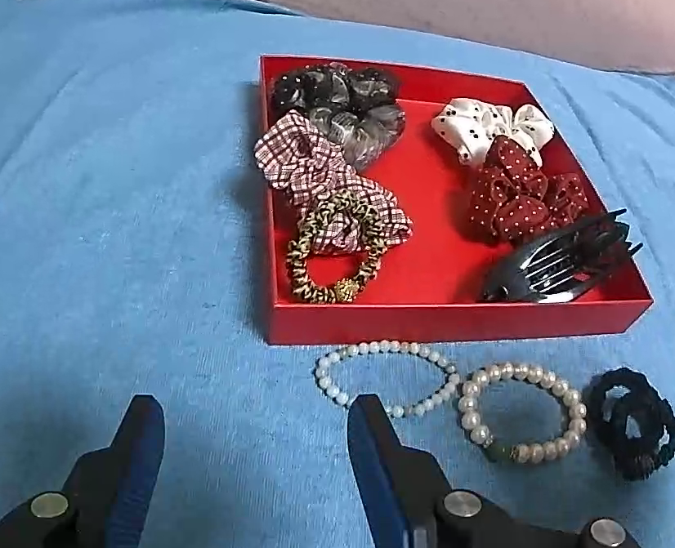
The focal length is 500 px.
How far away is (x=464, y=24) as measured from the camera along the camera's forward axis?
56.8 centimetres

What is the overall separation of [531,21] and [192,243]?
0.543 meters

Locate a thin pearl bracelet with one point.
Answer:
(380,376)

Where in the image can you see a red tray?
[457, 318]

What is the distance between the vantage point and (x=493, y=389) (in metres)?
0.254

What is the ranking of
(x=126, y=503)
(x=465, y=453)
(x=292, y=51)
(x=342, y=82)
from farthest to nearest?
(x=292, y=51) → (x=342, y=82) → (x=465, y=453) → (x=126, y=503)

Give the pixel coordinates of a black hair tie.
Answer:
[632, 423]

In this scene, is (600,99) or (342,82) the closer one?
(342,82)

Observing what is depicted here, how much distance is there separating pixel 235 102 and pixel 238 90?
0.019m

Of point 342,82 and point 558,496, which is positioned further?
point 342,82

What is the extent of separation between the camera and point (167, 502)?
18.8 cm

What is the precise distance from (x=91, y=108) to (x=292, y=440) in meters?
0.297

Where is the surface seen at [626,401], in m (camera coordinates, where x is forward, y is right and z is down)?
(0.253, 0.171, 0.072)

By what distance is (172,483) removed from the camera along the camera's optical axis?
194 millimetres

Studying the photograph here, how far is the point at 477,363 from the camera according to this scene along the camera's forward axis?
0.865 feet

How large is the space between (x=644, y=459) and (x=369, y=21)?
541 mm

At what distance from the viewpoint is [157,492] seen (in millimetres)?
190

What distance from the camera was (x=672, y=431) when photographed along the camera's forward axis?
0.238m

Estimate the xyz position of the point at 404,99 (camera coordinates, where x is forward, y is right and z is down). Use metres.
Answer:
(0.411, 0.060, -0.148)

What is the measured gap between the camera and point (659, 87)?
0.583m

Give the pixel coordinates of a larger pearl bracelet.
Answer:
[521,413]
